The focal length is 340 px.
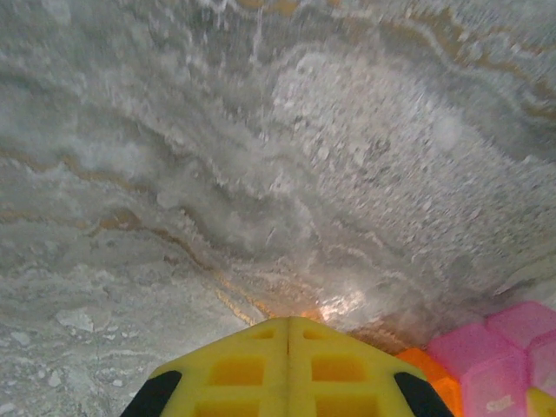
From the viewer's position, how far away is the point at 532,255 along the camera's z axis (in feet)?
0.474

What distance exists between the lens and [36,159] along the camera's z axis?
0.092 metres

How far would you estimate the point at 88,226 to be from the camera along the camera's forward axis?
9.9 centimetres

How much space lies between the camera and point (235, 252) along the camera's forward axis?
111mm

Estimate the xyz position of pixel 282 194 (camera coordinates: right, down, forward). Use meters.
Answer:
(0.000, -0.005, 0.111)

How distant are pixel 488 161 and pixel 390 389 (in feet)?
0.344

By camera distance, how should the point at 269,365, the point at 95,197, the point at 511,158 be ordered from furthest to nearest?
the point at 511,158 → the point at 95,197 → the point at 269,365

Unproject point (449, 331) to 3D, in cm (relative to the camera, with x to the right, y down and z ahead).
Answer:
(7.0, 5.1, 14.1)

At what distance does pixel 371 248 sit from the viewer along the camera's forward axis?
12.4 centimetres

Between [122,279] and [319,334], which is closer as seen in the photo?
[319,334]

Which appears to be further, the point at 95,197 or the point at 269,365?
the point at 95,197

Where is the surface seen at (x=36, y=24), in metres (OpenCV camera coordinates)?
(-0.062, -0.047, 0.085)

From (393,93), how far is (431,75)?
1.6cm

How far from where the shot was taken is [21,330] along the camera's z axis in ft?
0.328

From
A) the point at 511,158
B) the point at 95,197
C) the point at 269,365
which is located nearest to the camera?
the point at 269,365

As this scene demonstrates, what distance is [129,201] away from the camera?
100mm

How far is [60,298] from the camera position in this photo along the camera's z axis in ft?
0.331

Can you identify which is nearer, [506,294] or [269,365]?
[269,365]

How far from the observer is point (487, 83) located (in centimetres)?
12.1

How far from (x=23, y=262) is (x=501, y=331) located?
0.551 feet

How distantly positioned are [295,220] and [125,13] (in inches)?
3.01

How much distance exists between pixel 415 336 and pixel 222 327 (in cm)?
7.9

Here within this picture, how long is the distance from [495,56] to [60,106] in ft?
0.463
